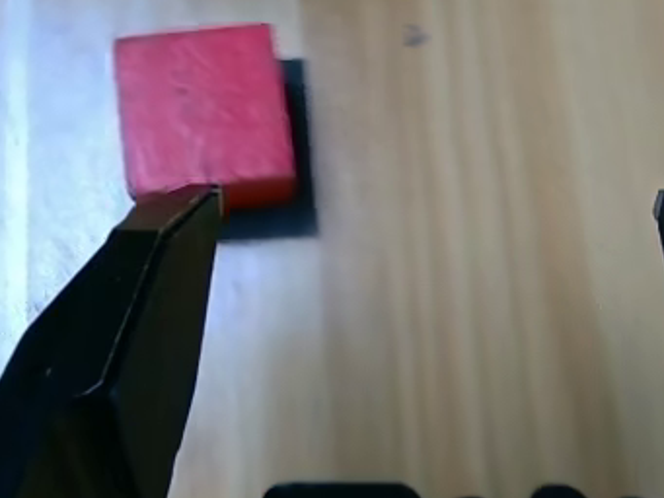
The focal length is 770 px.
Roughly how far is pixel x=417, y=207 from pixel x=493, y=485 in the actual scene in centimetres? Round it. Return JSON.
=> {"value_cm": 8}
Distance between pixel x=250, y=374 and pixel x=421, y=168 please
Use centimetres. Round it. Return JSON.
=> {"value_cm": 8}
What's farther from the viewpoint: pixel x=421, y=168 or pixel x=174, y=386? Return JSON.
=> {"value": "pixel x=421, y=168"}
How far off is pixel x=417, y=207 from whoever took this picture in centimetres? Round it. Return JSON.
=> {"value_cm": 23}
